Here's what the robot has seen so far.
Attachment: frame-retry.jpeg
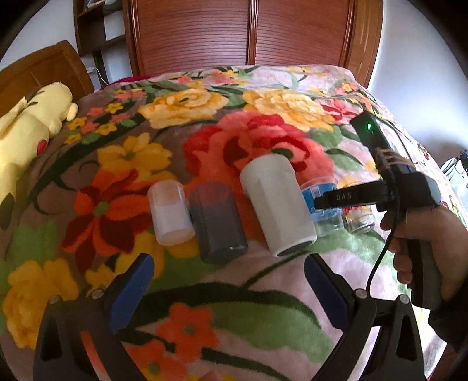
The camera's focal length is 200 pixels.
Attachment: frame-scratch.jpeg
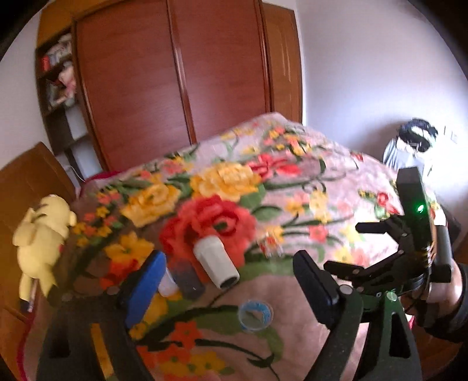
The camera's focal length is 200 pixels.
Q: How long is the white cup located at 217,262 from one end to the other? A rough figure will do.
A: roughly 6 in
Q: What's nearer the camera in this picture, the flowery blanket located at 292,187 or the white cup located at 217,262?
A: the white cup
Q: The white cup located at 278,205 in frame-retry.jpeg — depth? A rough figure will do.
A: roughly 9 in
